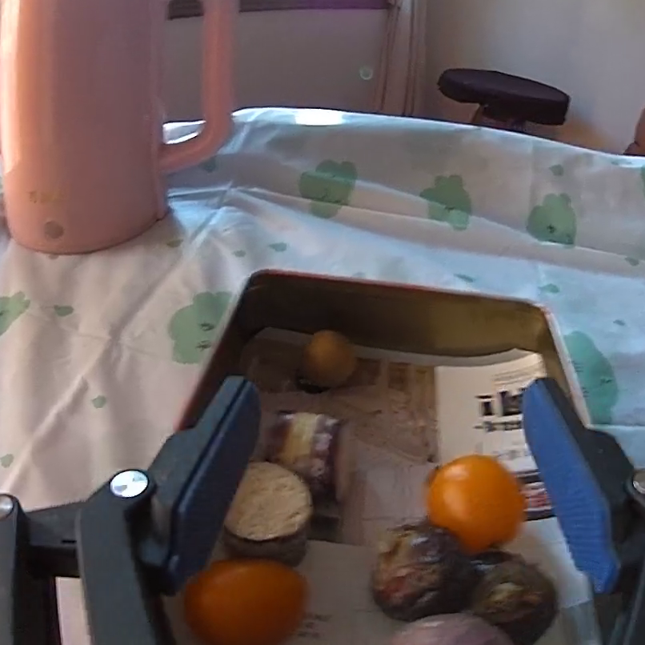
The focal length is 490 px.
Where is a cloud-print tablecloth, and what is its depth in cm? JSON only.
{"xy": [28, 354], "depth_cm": 20.9}
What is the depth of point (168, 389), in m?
0.214
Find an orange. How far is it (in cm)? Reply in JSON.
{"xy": [474, 501], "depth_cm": 15.3}
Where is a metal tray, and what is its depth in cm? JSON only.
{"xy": [388, 290], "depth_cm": 23.6}
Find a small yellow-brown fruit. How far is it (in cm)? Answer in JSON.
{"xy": [329, 354], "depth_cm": 22.1}
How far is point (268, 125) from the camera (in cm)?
40.8
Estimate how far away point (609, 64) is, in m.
2.141
